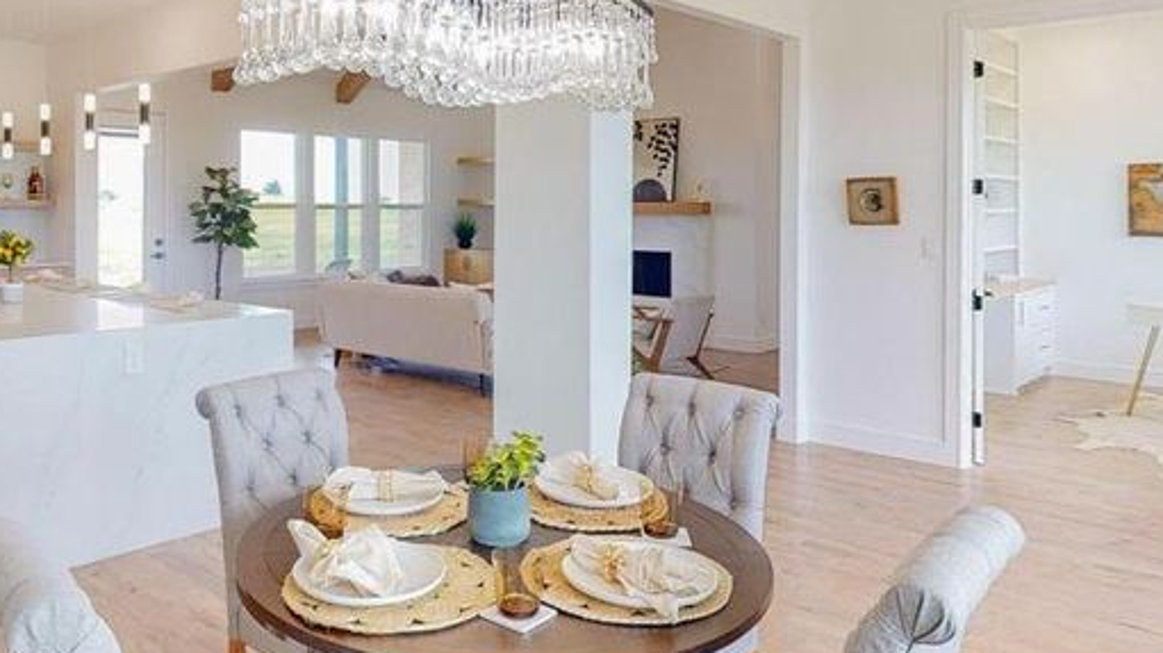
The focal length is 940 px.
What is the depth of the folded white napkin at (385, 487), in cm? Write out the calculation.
Opposite edges: (322, 484), (448, 487)
True size: about 28.9 cm
Apparent size = sqrt((448 - 322)^2 + (487 - 484)^2) = 126 px
Distance from the camera = focal length * true size / apparent size = 940 * 28.9 / 126 = 215.6 cm
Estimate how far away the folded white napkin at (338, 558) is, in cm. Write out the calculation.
Opposite edges: (297, 554), (401, 566)
True size: about 18.5 cm
Apparent size = sqrt((401 - 297)^2 + (566 - 554)^2) = 105 px
Distance from the camera = focal length * true size / apparent size = 940 * 18.5 / 105 = 165.6 cm
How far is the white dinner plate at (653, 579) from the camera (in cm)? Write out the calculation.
Opposite edges: (561, 559), (720, 590)
True size: about 28.6 cm
Apparent size = sqrt((720 - 561)^2 + (590 - 559)^2) = 162 px
Distance from the camera = focal length * true size / apparent size = 940 * 28.6 / 162 = 166.0 cm
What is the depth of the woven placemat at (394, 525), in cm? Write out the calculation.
Opposite edges: (304, 514), (467, 512)
True size: about 34.9 cm
Apparent size = sqrt((467 - 304)^2 + (514 - 512)^2) = 163 px
Distance from the camera = focal length * true size / apparent size = 940 * 34.9 / 163 = 201.3 cm
